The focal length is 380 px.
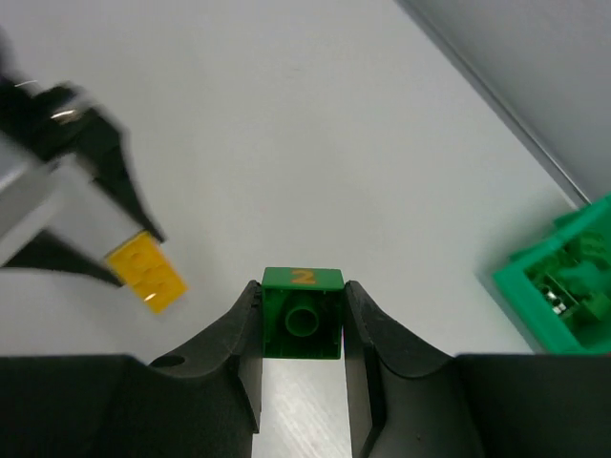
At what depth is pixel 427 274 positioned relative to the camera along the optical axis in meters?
0.425

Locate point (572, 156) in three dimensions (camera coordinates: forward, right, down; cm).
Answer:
(53.7, 37.7, -10.4)

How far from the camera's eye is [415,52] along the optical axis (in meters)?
0.533

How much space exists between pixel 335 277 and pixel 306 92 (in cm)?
37.7

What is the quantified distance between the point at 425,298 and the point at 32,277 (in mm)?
386

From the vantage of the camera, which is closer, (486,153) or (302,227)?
(302,227)

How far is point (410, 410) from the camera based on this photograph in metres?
0.032

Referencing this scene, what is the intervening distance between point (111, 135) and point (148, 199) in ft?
0.688

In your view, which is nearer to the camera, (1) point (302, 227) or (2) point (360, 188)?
(1) point (302, 227)

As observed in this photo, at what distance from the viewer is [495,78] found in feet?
1.835

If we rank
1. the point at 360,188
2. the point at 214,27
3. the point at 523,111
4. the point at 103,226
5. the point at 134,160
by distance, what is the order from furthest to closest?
the point at 523,111 → the point at 214,27 → the point at 360,188 → the point at 134,160 → the point at 103,226

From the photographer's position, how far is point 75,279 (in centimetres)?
34.8

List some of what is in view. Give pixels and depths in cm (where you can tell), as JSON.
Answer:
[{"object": "green bin", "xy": [565, 287], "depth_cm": 42.7}, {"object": "green brick", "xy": [302, 310]}]

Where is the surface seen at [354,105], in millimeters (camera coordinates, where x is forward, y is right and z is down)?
(482, 59, -157)

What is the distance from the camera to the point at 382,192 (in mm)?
448

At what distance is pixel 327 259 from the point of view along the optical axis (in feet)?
1.336

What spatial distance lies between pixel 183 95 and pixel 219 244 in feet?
0.603

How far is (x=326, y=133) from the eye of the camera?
46.0 centimetres
